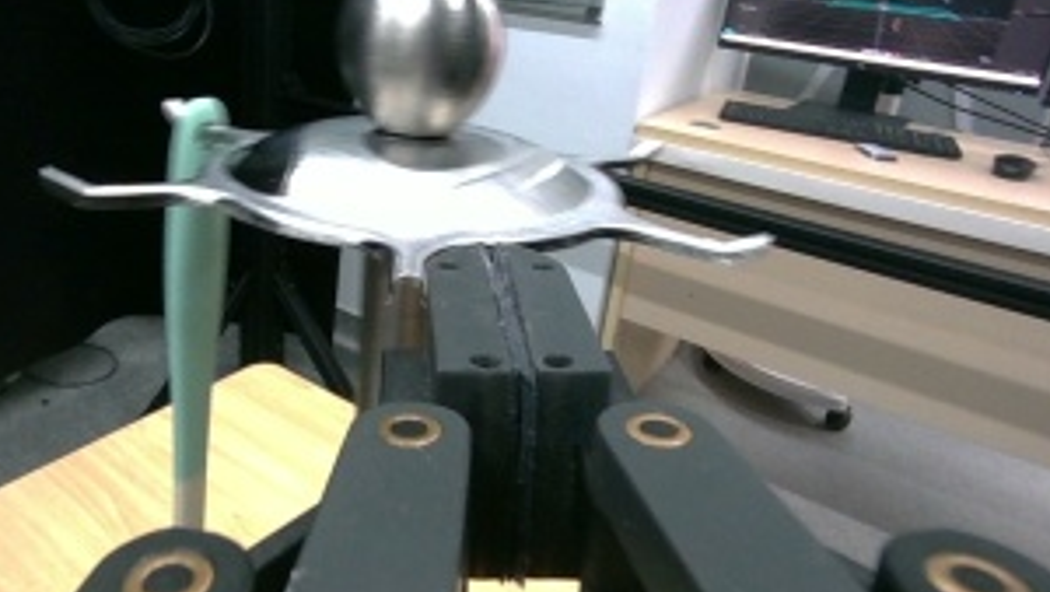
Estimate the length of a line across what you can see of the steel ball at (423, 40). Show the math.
Physical span ≈ 3.2 cm
Opposite edges: (337, 40), (502, 40)
Span in pixels = 502 - 337 = 165 px
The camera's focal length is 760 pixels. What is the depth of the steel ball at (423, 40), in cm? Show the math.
Depth = focal length × physical span / span in pixels = 760 × 3.2 / 165 = 14.7 cm
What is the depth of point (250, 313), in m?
1.758
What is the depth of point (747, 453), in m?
1.715
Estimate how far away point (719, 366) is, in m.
2.063
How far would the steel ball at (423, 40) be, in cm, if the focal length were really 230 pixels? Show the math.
Depth = focal length × physical span / span in pixels = 230 × 3.2 / 165 = 4.5 cm
